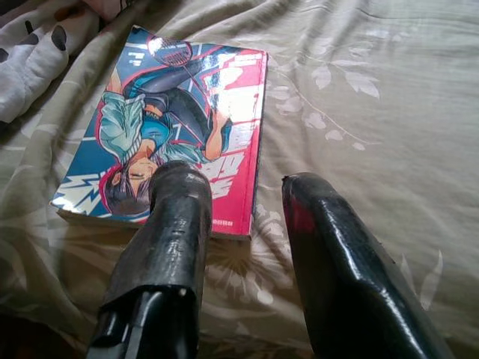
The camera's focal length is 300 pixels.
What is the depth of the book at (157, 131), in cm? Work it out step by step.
Actual size: about 15.1 cm
Edge pixels: (92, 119), (258, 150)
Apparent size = sqrt((258 - 92)^2 + (150 - 119)^2) = 169 px
Distance = focal length * actual size / apparent size = 300 * 15.1 / 169 = 26.8 cm
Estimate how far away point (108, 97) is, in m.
0.282
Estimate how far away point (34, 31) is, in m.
0.296
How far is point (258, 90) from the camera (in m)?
0.304
